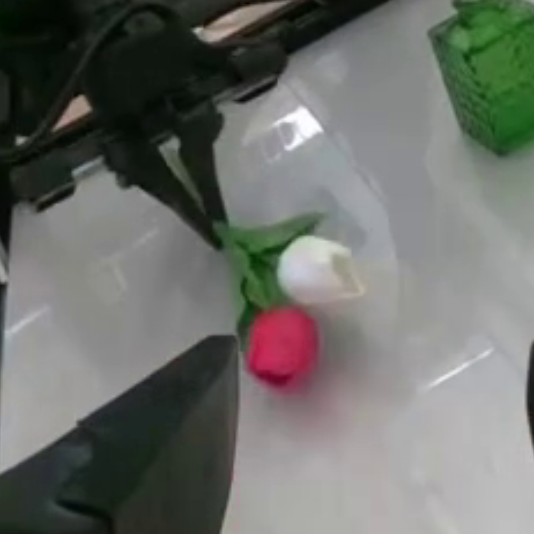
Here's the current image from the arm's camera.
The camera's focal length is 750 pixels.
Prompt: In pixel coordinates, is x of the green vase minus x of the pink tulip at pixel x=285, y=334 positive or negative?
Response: positive

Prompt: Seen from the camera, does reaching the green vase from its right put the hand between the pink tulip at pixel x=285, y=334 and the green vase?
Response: no

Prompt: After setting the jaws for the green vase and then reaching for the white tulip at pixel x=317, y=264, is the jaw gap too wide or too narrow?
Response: too wide

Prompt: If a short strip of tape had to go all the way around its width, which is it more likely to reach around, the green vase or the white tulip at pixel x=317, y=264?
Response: the white tulip

